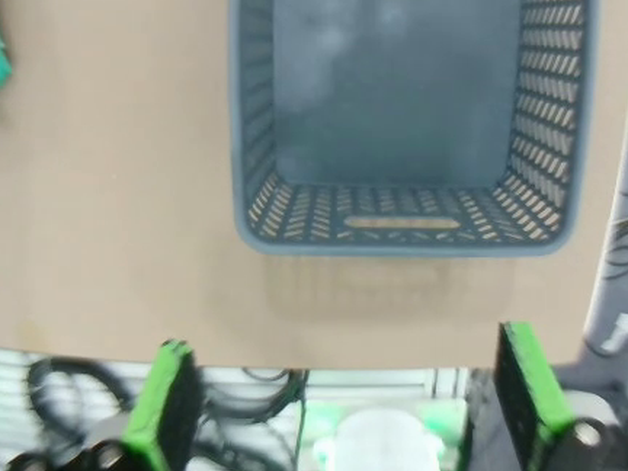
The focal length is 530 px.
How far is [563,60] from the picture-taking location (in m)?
0.315

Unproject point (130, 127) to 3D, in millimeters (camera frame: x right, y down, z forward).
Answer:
(-164, -95, 443)

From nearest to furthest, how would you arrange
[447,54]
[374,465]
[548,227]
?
1. [548,227]
2. [447,54]
3. [374,465]

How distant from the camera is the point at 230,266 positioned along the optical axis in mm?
477

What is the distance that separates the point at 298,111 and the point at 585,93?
23.1 cm

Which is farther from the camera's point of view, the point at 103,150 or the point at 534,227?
the point at 103,150

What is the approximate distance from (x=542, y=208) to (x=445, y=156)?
0.111 meters

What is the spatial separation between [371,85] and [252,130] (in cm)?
12.6

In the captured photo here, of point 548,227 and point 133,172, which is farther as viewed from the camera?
point 133,172

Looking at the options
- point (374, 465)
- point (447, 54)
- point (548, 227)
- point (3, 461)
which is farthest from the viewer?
point (3, 461)

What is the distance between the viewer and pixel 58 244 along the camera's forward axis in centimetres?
48.3

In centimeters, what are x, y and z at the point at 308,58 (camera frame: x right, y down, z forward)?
(-0.6, -14.4, 41.6)

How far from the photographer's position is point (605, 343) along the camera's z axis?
154.9 centimetres

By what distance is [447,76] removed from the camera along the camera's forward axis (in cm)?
41.3

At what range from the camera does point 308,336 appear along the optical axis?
0.493m

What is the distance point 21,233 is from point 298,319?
296 mm

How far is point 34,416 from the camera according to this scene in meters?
0.748

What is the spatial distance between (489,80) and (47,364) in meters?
0.702

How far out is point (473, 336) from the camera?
0.482 m

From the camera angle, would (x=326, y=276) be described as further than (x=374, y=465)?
No

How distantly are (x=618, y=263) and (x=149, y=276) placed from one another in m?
1.475

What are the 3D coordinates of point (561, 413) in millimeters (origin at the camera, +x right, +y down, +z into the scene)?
(51, 38, 98)

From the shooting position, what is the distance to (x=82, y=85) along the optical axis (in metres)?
0.434
